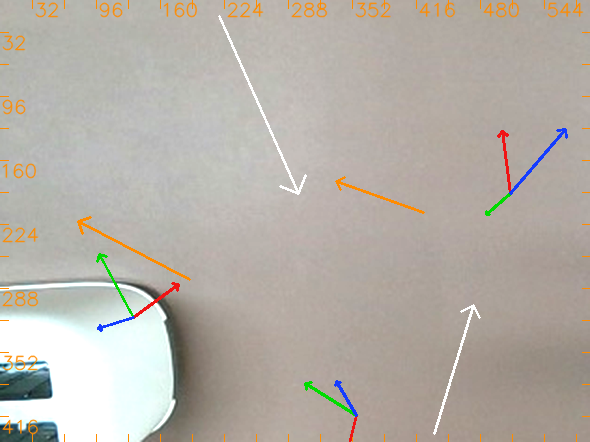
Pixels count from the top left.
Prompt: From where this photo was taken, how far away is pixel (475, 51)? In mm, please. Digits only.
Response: 589

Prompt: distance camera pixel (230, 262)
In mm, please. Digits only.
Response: 624

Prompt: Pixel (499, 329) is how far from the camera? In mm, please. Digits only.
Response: 594

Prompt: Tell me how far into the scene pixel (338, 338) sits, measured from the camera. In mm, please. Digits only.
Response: 613

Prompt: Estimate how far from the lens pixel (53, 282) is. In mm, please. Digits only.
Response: 646

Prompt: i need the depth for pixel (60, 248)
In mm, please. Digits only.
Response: 645

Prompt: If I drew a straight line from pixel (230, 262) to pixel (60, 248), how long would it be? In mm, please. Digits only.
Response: 146

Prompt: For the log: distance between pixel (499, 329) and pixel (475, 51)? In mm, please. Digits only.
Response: 231

